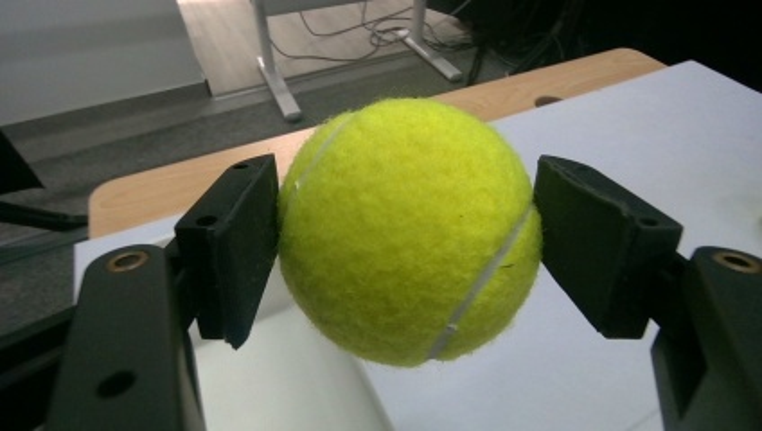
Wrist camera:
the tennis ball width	66 mm
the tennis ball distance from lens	86 mm
